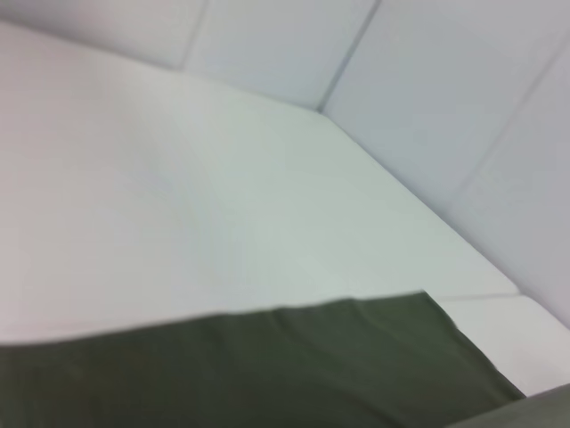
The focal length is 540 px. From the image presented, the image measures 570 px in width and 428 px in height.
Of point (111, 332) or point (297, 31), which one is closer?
point (111, 332)

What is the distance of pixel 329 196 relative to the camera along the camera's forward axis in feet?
2.64

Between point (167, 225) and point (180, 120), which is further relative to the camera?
point (180, 120)

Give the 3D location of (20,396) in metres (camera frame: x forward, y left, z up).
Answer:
(0.307, 0.144, -0.100)

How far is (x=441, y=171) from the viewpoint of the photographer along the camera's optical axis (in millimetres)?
992

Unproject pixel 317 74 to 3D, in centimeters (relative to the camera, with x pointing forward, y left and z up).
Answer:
(112.4, -8.0, 29.5)

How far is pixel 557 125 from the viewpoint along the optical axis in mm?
852

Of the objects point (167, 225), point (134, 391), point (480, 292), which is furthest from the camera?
point (480, 292)

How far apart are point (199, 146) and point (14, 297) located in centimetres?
39.6

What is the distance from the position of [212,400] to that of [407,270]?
0.40 meters

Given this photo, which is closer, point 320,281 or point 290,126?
point 320,281

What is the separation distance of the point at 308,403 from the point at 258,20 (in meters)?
0.74

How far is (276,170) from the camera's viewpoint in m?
0.79

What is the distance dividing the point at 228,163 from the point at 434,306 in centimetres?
31.8

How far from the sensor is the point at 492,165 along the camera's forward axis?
925mm

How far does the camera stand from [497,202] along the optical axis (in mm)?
913

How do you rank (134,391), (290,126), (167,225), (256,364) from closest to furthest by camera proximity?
1. (134,391)
2. (256,364)
3. (167,225)
4. (290,126)

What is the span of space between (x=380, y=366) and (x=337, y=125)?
75.4cm

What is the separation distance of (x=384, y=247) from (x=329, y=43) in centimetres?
52.4

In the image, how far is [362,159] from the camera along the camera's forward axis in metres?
1.06

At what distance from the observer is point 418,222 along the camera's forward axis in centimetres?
89.8

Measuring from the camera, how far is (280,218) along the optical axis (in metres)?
0.66

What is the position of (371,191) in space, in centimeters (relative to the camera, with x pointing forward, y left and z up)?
(92.1, -15.8, 4.4)
